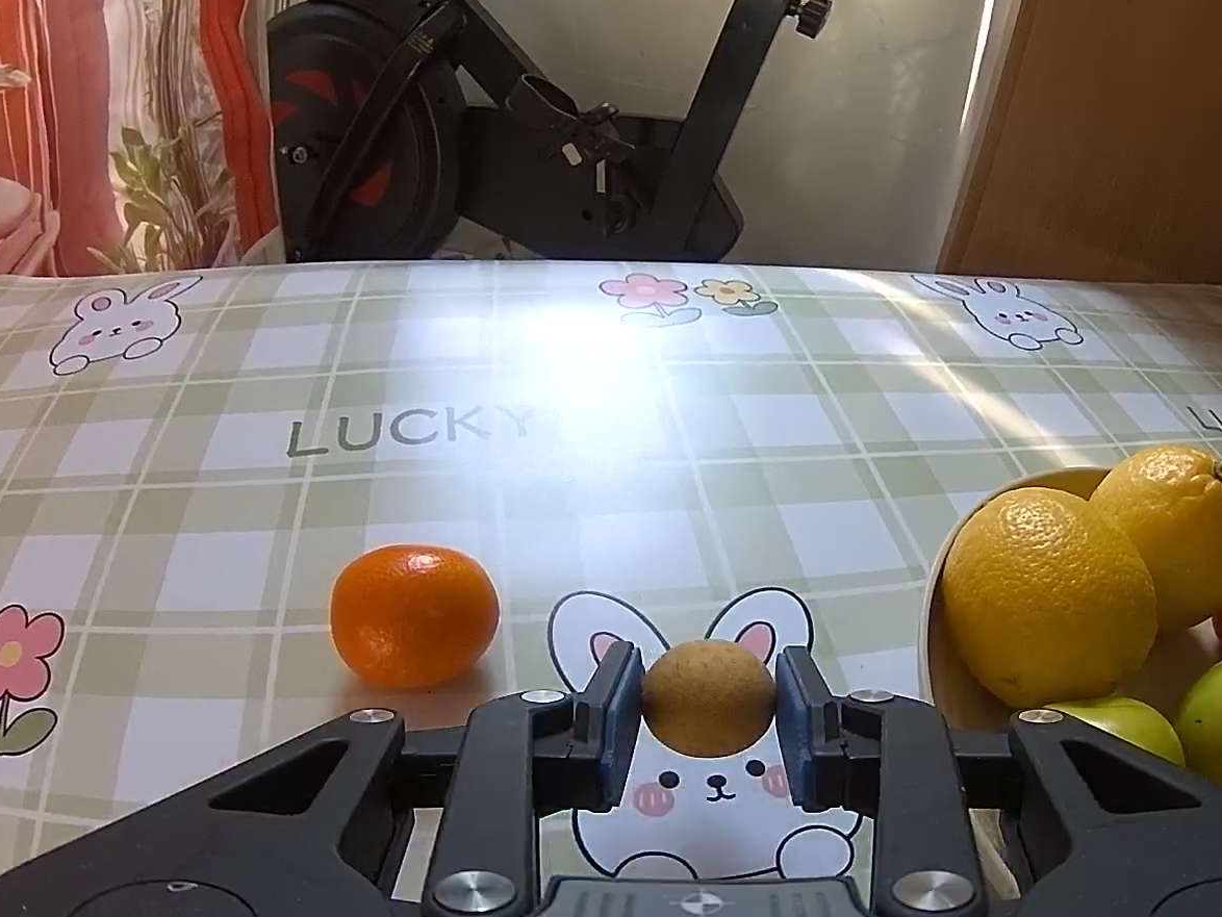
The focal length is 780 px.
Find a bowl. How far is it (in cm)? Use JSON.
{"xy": [933, 609], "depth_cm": 18.6}
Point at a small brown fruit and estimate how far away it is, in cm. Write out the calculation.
Position in the image: (710, 697)
Edge pixels: (699, 639), (729, 756)
Apparent size = √((729 - 699)² + (756 - 639)²) = 121 px
Actual size ≈ 2.1 cm
Depth = focal length × actual size / apparent size = 780 × 2.1 / 121 = 13.5 cm
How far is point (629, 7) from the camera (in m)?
1.037
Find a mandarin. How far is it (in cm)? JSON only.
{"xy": [412, 614], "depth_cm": 16.3}
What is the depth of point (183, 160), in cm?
67.2
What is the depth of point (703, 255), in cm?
99.5
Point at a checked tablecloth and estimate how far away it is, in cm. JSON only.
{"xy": [510, 452], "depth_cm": 24.8}
